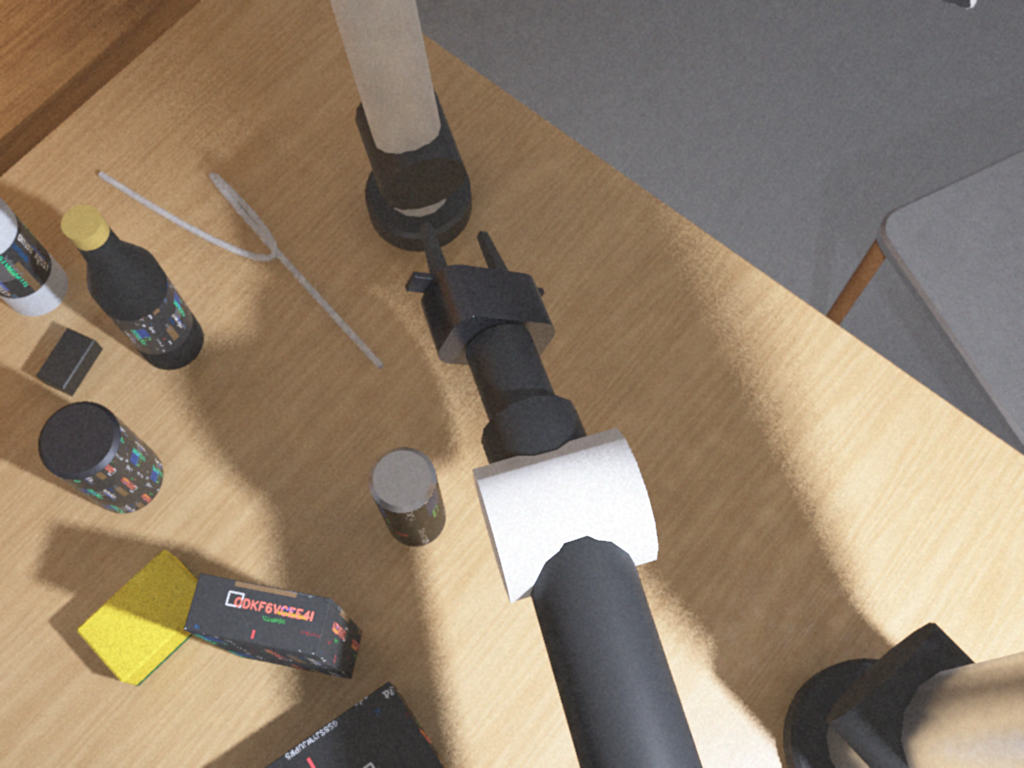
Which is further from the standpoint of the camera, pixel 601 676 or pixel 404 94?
pixel 404 94

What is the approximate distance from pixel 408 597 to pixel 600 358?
0.282 m

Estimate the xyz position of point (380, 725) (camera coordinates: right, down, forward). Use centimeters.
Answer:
(-10.3, 26.7, 85.7)

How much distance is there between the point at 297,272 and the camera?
105.4 cm

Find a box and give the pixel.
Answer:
(274, 625)

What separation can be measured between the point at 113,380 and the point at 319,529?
0.807ft

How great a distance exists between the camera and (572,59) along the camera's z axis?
7.282ft

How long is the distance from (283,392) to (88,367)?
0.184 meters

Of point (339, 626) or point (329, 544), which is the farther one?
point (329, 544)

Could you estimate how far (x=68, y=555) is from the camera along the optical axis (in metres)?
0.966

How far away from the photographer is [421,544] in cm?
95.7

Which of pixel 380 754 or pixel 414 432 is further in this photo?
pixel 414 432

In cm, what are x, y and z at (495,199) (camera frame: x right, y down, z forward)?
(-1.6, -18.3, 108.8)

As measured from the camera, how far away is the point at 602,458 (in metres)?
0.669

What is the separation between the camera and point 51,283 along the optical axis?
1.024 meters

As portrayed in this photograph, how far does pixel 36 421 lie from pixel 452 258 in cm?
41.5

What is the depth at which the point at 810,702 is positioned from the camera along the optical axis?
88.6 cm

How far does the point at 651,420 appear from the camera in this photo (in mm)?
1007
